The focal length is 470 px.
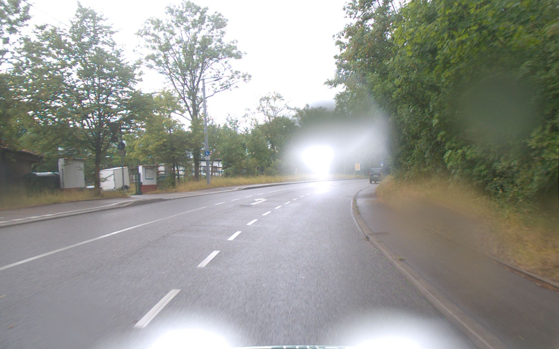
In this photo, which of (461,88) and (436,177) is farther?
(436,177)

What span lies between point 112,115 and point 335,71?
41.3 ft

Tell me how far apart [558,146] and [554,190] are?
123 centimetres

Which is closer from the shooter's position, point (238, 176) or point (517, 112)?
point (517, 112)

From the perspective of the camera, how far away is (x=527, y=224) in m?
8.31

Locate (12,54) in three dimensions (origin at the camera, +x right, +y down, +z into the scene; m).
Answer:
(-9.68, -3.98, 16.75)

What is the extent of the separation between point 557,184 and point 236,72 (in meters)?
38.5

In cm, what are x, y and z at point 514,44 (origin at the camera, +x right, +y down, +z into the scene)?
(446, -234, 911)

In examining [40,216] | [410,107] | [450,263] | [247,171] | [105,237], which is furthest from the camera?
[247,171]

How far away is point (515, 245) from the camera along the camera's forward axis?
7.09m

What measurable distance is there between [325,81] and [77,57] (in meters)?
14.2

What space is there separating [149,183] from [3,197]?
18905 mm

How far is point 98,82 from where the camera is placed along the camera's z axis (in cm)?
2381

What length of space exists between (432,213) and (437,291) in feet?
21.1

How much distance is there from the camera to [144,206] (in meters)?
18.8

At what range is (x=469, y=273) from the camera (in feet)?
21.1

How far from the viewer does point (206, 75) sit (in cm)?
4343

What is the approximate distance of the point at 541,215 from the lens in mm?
8487

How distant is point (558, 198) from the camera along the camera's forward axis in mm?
8422

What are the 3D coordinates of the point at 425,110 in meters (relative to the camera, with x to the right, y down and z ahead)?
(4.37, -1.81, 14.50)

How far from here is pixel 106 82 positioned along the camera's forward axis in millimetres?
23951

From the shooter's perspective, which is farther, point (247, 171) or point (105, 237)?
point (247, 171)

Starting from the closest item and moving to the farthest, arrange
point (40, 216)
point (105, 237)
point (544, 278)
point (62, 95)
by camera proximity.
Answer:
point (544, 278) → point (105, 237) → point (40, 216) → point (62, 95)
